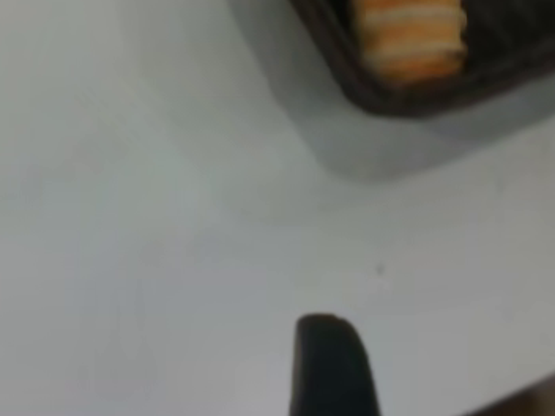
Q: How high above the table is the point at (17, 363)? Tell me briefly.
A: It's 0.0 cm up.
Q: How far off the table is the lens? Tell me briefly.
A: It's 53.2 cm up.
